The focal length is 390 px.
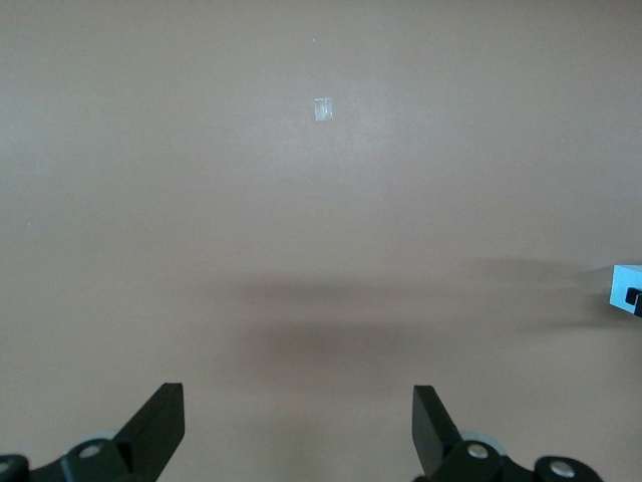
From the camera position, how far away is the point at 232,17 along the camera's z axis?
0.534 m

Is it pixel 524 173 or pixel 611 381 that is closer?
pixel 524 173

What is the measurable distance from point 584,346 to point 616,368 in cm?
6.1

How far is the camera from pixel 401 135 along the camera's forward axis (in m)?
0.549

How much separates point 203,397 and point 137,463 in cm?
55.2

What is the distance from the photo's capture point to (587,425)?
1.976ft

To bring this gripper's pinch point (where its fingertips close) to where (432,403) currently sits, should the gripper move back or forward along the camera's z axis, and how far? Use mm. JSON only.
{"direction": "back", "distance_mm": 33}

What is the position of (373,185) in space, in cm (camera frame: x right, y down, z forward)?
(7.1, -8.6, 56.1)

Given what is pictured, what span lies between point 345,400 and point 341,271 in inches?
8.18

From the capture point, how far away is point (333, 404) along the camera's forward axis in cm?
61.4

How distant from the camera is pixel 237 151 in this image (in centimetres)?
56.1

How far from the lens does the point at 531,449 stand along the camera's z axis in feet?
2.006

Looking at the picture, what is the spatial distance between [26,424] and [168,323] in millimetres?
307

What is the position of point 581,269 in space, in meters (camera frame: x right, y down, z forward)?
(0.378, 0.036, 0.567)

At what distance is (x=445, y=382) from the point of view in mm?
601

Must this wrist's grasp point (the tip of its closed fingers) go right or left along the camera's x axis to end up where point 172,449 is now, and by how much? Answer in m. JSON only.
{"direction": "left", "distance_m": 0.045}

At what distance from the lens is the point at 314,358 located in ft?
1.982

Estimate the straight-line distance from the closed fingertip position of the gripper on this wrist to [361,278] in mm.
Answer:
423

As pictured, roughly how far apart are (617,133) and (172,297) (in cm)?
68.8

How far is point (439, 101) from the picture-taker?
1.771 feet

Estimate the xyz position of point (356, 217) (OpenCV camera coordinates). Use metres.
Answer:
(0.047, -0.041, 0.569)

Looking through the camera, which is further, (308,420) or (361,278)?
(308,420)

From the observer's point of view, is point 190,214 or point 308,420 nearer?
point 190,214

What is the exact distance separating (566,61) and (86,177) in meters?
0.702

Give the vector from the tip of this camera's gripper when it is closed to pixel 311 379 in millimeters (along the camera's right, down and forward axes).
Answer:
(-10, 147, 445)
